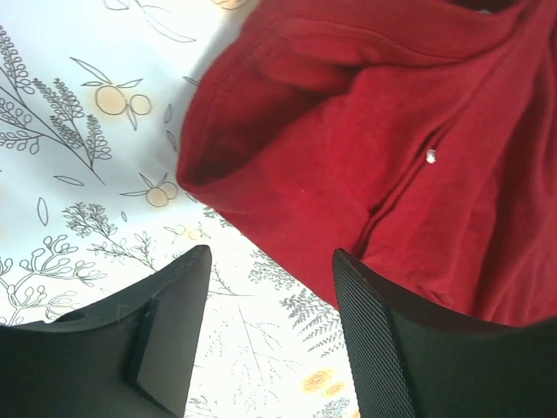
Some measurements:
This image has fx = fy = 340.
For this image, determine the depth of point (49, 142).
13.1 centimeters.
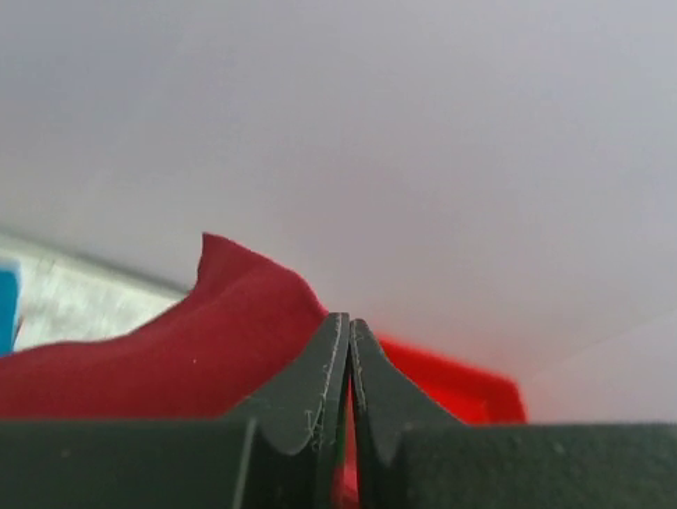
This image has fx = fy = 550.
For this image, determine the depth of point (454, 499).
3.1 centimeters.
